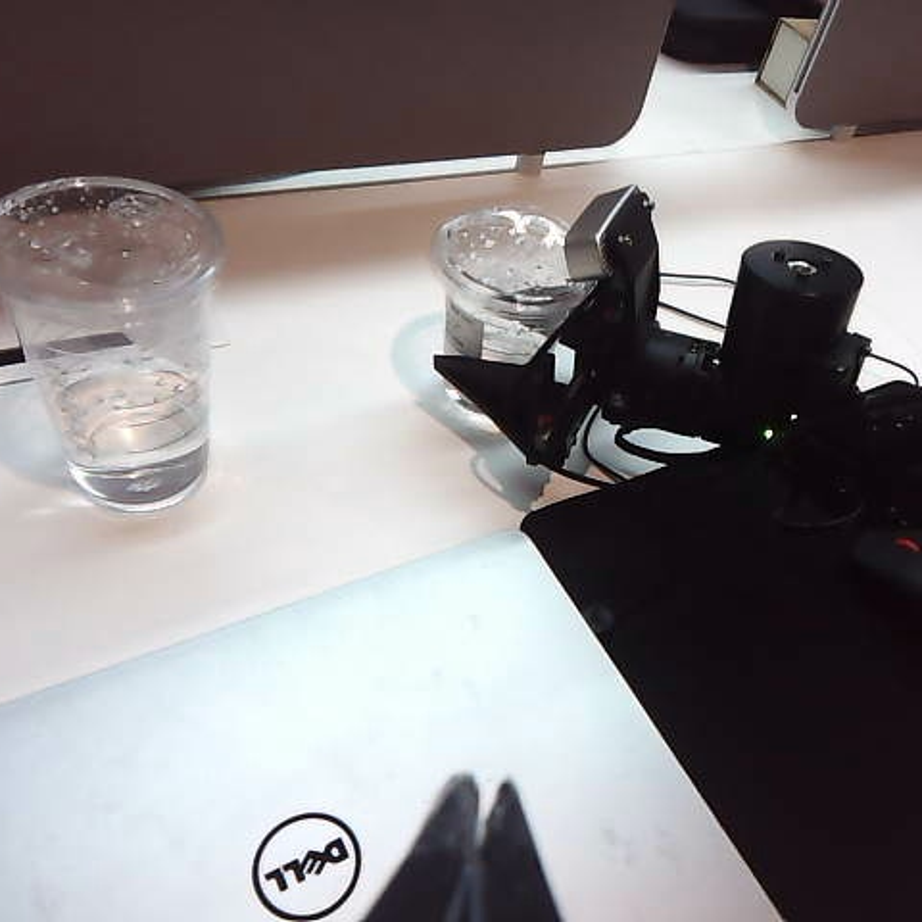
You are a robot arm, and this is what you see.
1. By how much, and which way, is the cup at (x=98, y=264) off to the side of the gripper? Round it. Don't use digits.
Left: nineteen centimetres.
2. How much more forward travel do the fingers need to be level with the cup at (x=98, y=264)? Round it. Don't use digits.
Twenty-nine centimetres.
